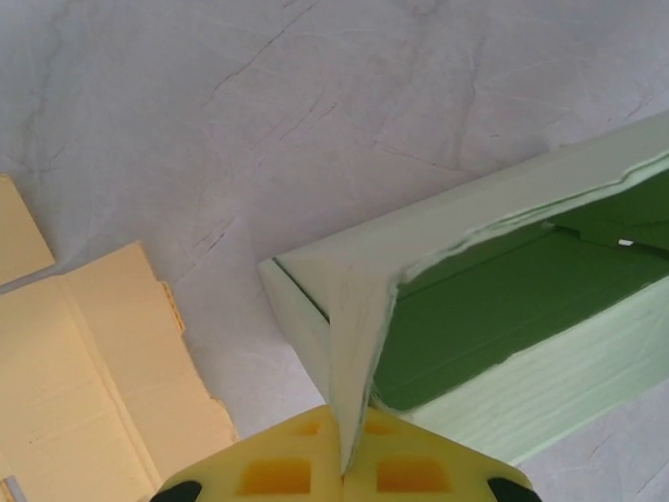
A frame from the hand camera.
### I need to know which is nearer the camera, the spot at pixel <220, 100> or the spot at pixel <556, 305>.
The spot at pixel <556, 305>

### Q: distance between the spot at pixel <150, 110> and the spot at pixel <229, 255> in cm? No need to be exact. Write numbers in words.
Six centimetres

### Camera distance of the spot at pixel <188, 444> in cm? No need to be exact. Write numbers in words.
Seventeen centimetres

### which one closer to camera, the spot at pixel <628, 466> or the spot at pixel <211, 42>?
The spot at pixel <211, 42>

